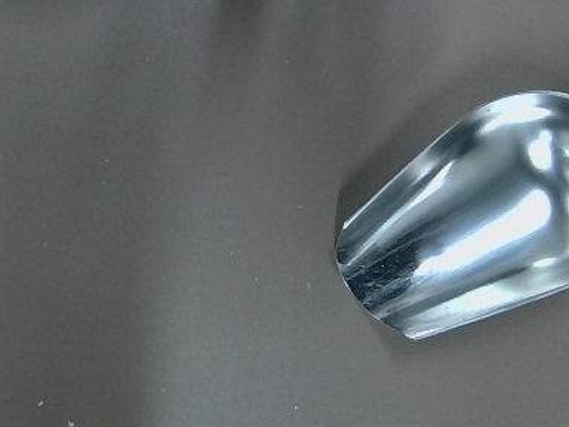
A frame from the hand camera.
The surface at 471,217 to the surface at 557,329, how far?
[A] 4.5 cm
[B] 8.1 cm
[B]
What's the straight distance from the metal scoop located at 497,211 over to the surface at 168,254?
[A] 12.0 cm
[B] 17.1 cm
[B]
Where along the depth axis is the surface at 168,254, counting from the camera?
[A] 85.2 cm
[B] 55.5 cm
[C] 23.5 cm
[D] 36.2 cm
[D]
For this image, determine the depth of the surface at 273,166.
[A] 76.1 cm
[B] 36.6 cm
[B]
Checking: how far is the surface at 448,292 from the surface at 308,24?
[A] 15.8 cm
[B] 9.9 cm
[A]
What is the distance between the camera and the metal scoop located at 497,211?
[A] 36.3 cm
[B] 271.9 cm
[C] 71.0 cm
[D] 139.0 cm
[A]
